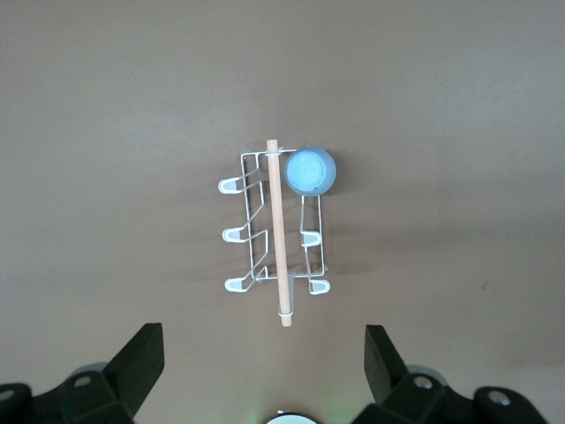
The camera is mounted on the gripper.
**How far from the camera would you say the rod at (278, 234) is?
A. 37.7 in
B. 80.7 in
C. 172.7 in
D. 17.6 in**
D

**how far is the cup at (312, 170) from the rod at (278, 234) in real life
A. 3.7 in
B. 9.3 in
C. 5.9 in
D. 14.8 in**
A

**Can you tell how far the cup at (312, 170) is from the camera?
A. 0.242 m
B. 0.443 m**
B

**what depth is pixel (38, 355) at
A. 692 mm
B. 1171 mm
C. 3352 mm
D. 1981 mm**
A

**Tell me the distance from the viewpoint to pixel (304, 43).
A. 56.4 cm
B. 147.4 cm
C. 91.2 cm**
A

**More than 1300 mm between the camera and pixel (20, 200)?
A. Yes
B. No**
B

